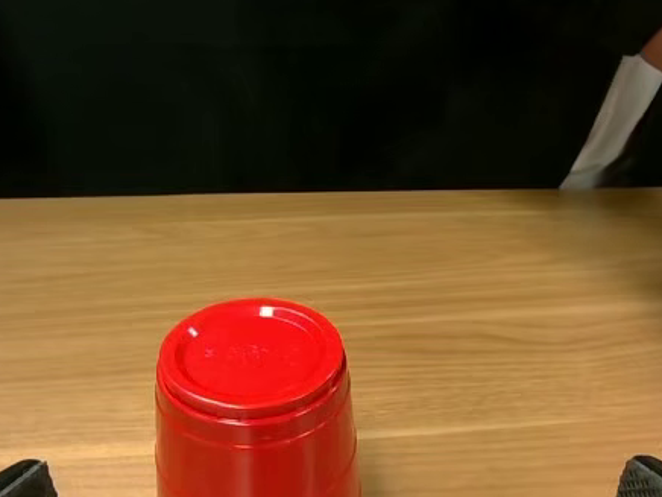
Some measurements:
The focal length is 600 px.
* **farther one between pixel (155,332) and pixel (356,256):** pixel (356,256)
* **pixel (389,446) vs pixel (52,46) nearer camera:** pixel (389,446)
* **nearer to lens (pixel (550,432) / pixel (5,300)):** pixel (550,432)
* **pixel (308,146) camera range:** 61 cm
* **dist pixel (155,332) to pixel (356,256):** 18 cm
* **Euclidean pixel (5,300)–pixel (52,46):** 25 cm
